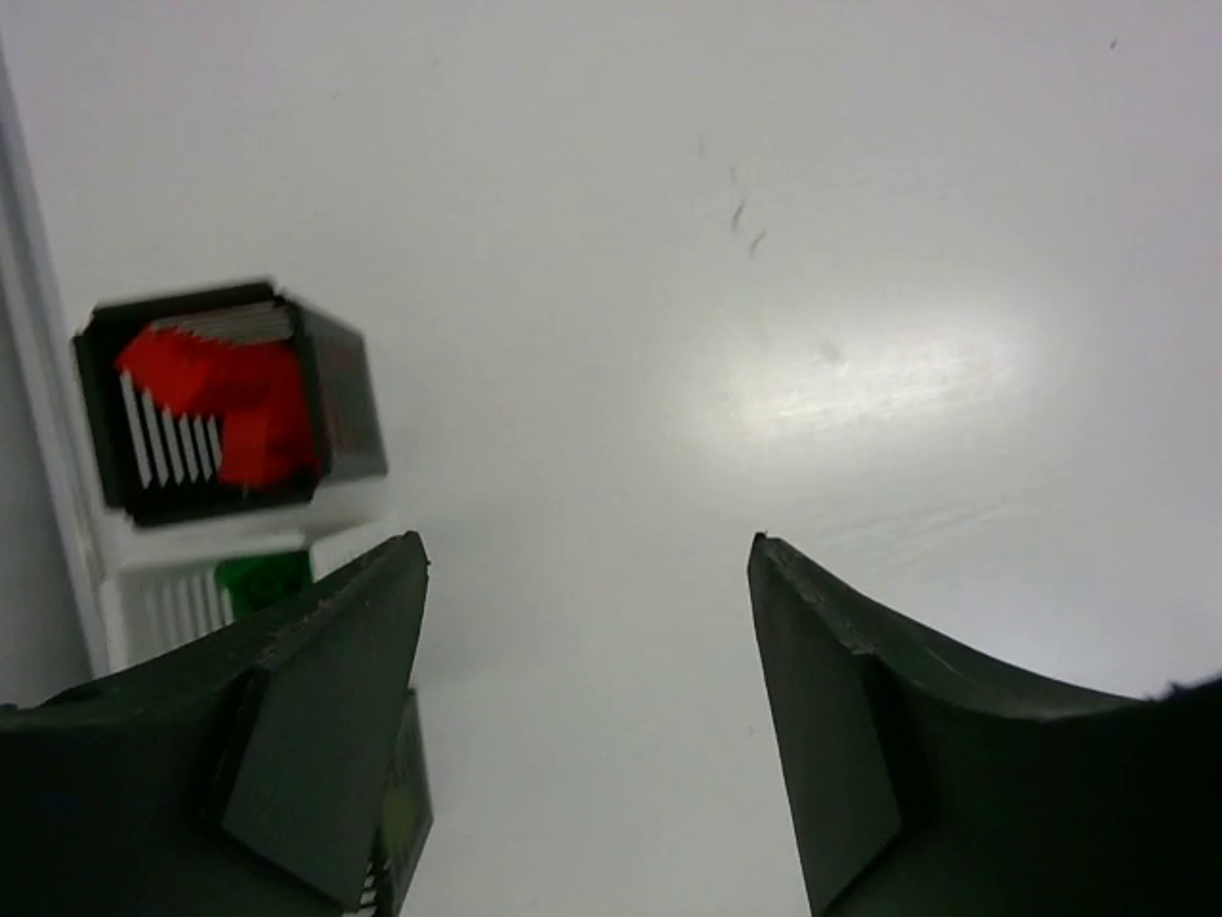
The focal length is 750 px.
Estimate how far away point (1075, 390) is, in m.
0.40
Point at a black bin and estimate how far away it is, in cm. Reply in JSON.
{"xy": [159, 459], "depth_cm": 30.2}
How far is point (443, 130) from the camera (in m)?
0.38
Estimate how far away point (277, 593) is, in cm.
36.1
